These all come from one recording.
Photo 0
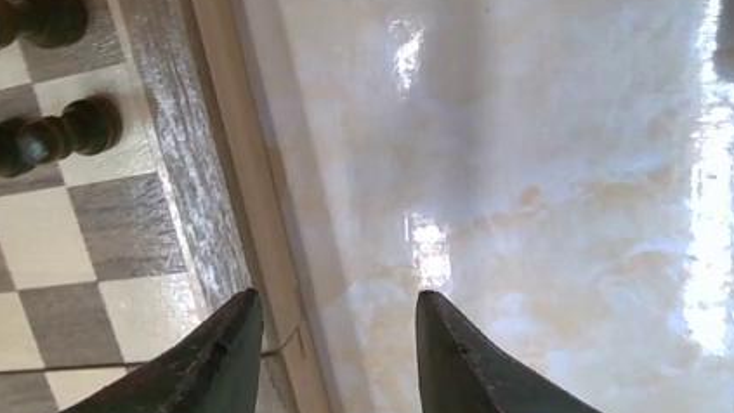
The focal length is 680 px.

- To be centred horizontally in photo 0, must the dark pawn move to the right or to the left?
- Right
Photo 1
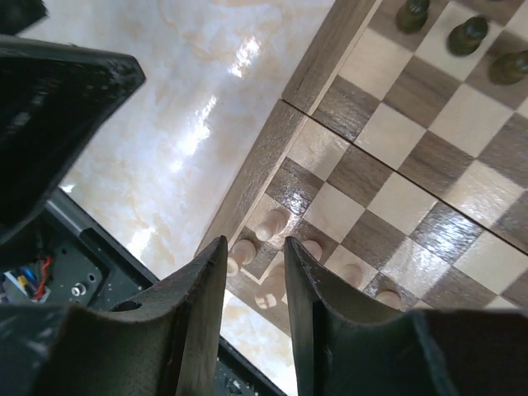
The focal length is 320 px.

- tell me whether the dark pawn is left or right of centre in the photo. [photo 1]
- Right
